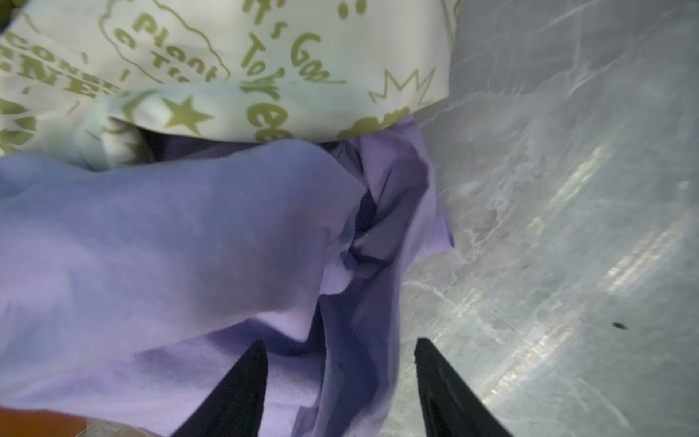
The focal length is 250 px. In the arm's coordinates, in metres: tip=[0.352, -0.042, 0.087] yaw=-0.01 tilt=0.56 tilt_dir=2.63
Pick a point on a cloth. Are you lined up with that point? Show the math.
Cloth: at (164, 263)
Where the gripper would land: (393, 272)
Offset right in the image ≈ -0.036 m
Offset up in the image ≈ 0.041 m
Image right, in the arm's axes = (cos(yaw), sin(yaw)) = (cos(-0.01), sin(-0.01)) = (1.000, -0.010)
Image up, in the arm's axes = (-sin(yaw), cos(yaw)) = (0.010, 1.000)
Move = offset right × image right + offset up × image up = -0.036 × (1.000, -0.010) + 0.041 × (0.010, 1.000) = (-0.036, 0.041) m
Target = tip + move = (0.352, -0.042) + (-0.036, 0.041) = (0.316, -0.001) m
Length of the move = √((-0.036)² + 0.041²) = 0.055 m
Lined up (within 0.02 m)? 0.055 ≥ 0.02, so no
